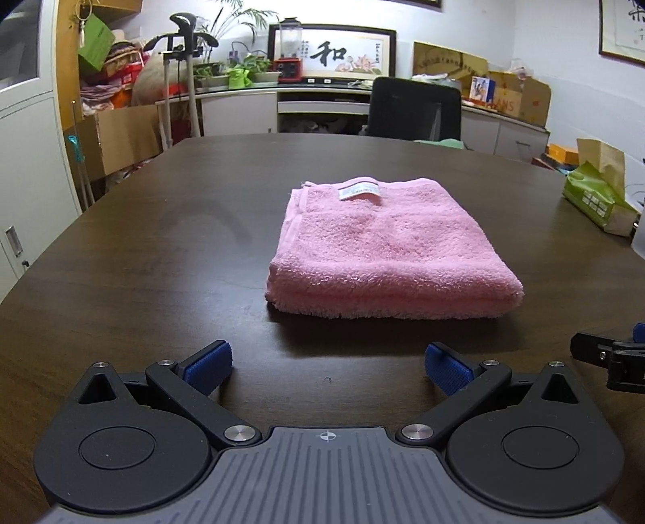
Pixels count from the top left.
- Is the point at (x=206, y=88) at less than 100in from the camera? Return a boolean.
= true
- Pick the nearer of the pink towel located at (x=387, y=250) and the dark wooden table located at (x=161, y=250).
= pink towel
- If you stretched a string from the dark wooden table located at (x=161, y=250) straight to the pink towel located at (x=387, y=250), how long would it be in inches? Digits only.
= 7.5
